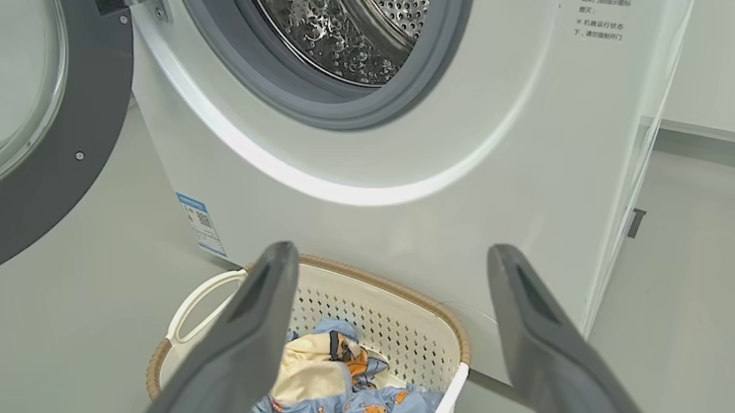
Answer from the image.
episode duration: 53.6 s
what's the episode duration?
53.6 s
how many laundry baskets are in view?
There is one laundry basket.
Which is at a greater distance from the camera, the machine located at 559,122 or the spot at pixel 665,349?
spot at pixel 665,349
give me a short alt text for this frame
Open front-loading washer above a laundry basket
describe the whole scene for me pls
A white front-loading washing machine stands with its round door swung open to the left. A cream basket with a tan rim sits in front of it, holding blue, cream and orange fabric. Two dark gripper fingers reach in from the bottom of the frame.
